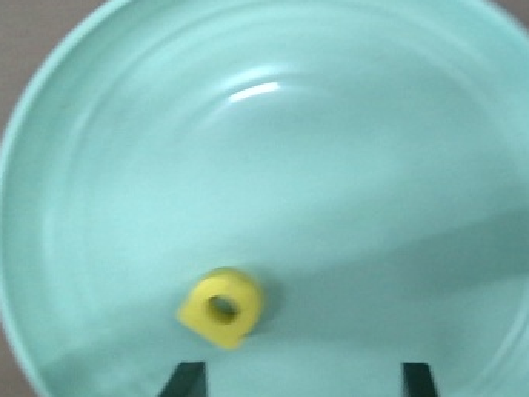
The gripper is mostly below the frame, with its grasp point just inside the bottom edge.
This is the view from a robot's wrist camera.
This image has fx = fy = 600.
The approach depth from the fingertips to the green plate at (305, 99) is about 1.5 inches.
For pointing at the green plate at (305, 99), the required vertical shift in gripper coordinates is up.
